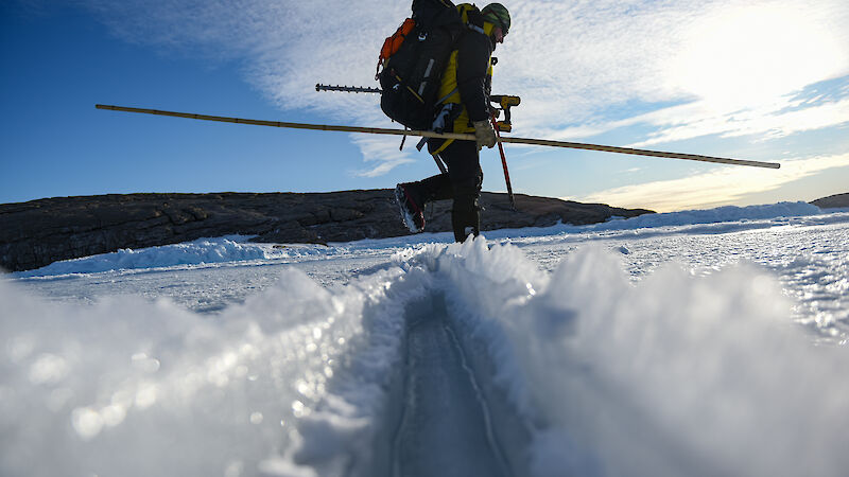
The estimate for the length of the long bamboo pole is 4.89 m.
The estimated width of the black trousers is 0.48 m.
The long bamboo pole has a depth from the camera of 3.73 m.
